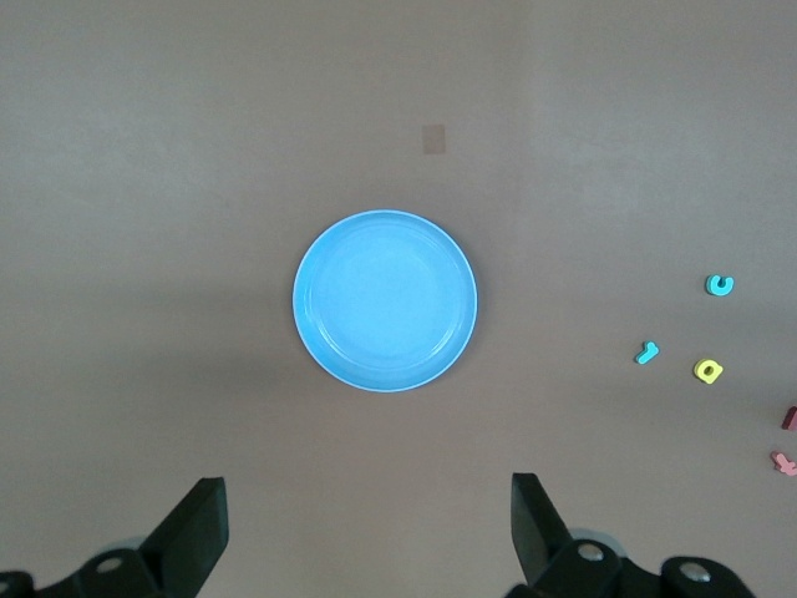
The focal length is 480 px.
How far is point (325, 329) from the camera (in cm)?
54.1
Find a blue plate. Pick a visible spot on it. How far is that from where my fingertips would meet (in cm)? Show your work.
Where the fingertips would meet: pixel (372, 486), depth ≈ 16.4 cm
Blue plate: pixel (386, 285), depth ≈ 53.3 cm
Ahead = object depth - fingertip depth = 53.3 - 16.4 = 36.9 cm
Right of the fingertips ≈ -0.7 cm
Down from the fingertips ≈ -8.3 cm
Total distance = √(ahead² + right² + down²) = √(36.9² + (-0.7)² + (-8.3)²) = 37.8 cm
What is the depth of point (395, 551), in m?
0.596
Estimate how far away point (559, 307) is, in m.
0.538
